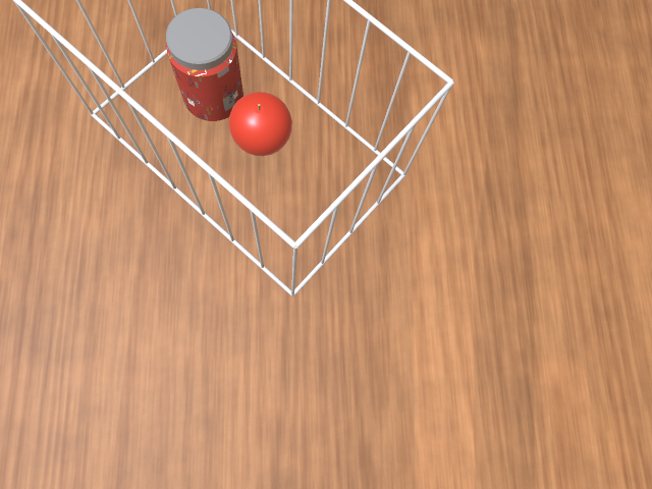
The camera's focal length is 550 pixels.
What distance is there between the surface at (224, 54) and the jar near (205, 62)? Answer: 22 mm.
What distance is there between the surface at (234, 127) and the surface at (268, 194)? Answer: 87 mm.
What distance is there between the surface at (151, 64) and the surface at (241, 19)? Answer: 133 mm.
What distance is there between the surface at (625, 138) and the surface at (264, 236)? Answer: 480 mm.
